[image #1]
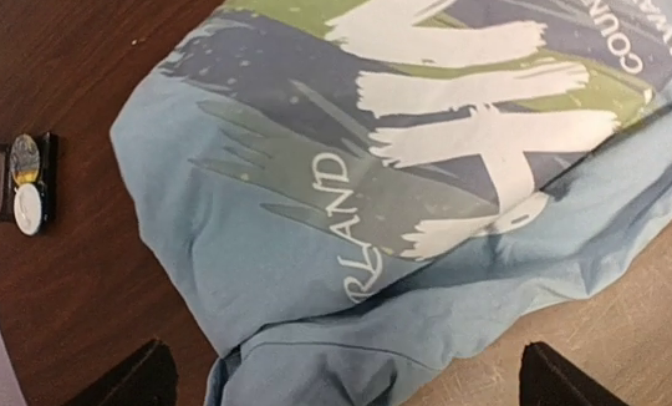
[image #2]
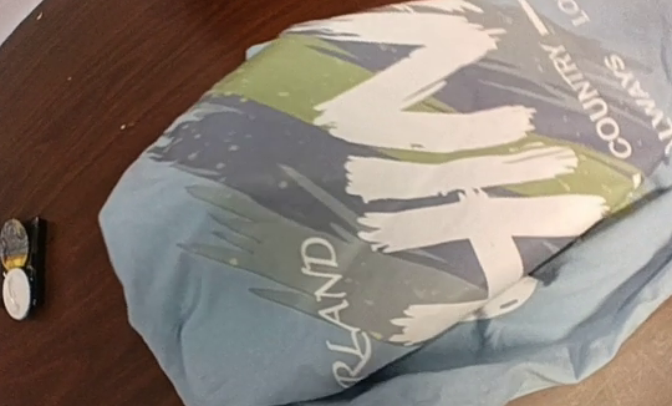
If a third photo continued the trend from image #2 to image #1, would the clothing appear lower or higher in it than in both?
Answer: Higher.
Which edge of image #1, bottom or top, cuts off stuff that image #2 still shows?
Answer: Top.
